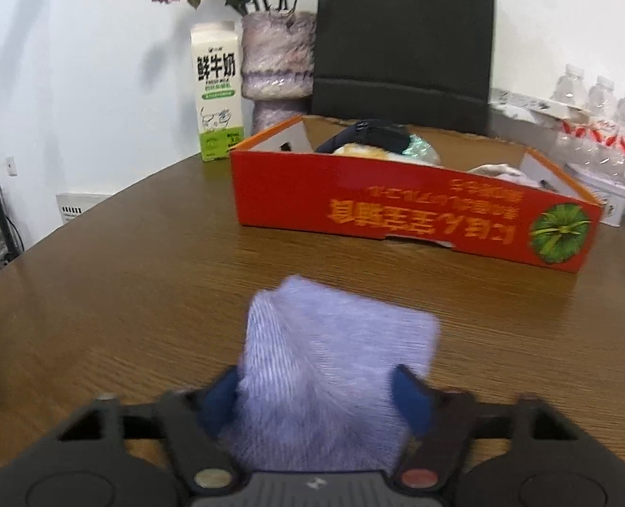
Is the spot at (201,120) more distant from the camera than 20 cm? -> Yes
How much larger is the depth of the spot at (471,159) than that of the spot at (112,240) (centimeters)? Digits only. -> 13.6
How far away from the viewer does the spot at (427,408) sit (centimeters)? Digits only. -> 8.8
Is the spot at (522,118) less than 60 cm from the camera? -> Yes
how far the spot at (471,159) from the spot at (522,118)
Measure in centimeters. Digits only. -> 10.1
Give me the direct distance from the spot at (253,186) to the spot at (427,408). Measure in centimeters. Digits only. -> 24.7
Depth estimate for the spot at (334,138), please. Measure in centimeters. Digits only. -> 40.7
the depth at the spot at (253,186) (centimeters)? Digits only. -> 29.7
